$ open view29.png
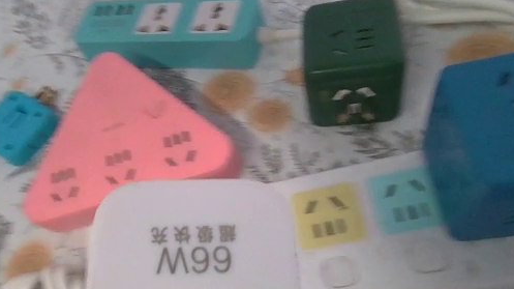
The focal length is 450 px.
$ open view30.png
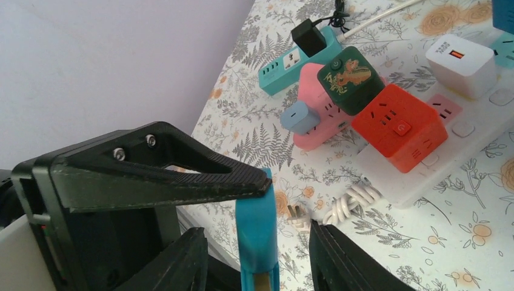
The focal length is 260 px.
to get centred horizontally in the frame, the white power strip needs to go left.
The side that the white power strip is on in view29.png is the right.
